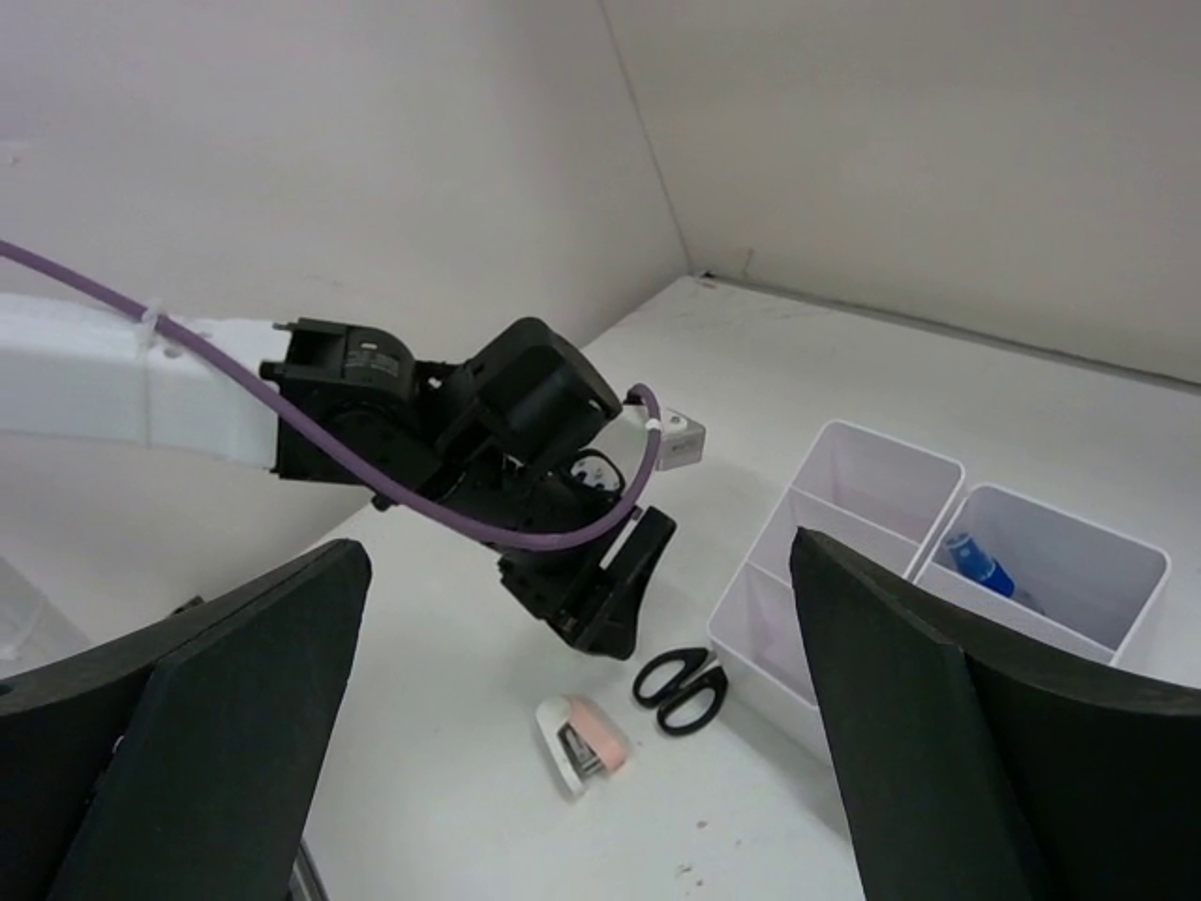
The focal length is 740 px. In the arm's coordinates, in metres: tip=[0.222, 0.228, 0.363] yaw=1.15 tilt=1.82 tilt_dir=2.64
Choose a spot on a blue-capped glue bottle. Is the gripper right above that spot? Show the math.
Blue-capped glue bottle: pixel (976, 562)
Going straight down, the gripper lands: below the picture
Gap right in the picture ≈ 0.137 m
Gap up in the picture ≈ 0.170 m
Picture right, in the arm's axes = (cos(yaw), sin(yaw)) = (cos(1.15), sin(1.15)) = (0.408, 0.913)
Picture up, in the arm's axes = (-sin(yaw), cos(yaw)) = (-0.913, 0.408)
Move = gap right × picture right + gap up × picture up = 0.137 × (0.408, 0.913) + 0.170 × (-0.913, 0.408) = (-0.099, 0.194) m
Target = tip + move = (0.222, 0.228) + (-0.099, 0.194) = (0.123, 0.422) m
Distance to move = √((-0.099)² + 0.194²) = 0.218 m
Lined up (within 0.02 m)? 0.218 ≥ 0.02, so no
